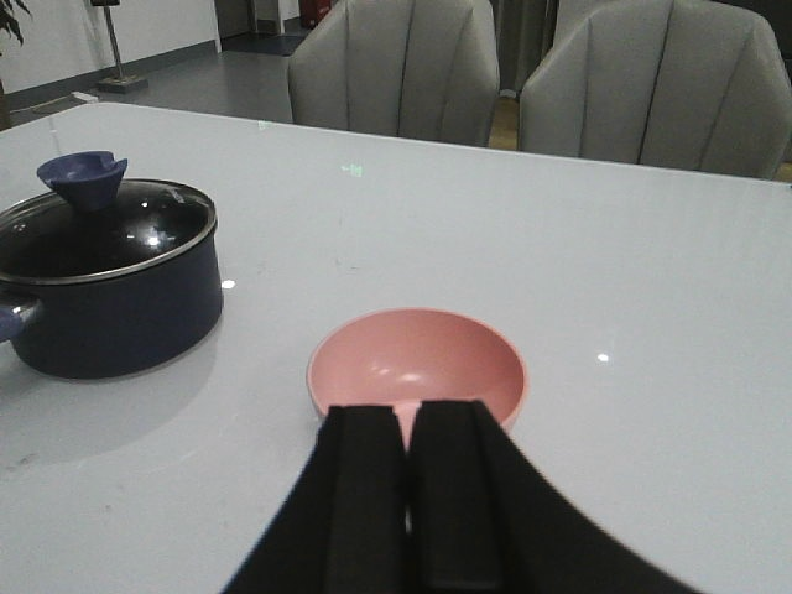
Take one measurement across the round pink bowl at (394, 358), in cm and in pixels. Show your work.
Actual size ≈ 13.6 cm
Opposite edges: (309, 388), (521, 360)
Size in pixels = √((521 - 309)² + (388 - 360)²) = 214 px
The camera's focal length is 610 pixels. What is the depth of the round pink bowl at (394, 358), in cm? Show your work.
Distance = focal length × actual size / size in pixels = 610 × 13.6 / 214 = 38.8 cm
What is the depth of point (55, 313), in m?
0.408
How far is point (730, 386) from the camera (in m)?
0.448
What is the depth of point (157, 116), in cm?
102.0
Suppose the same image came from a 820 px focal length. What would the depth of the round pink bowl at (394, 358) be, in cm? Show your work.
Distance = focal length × actual size / size in pixels = 820 × 13.6 / 214 = 52.1 cm
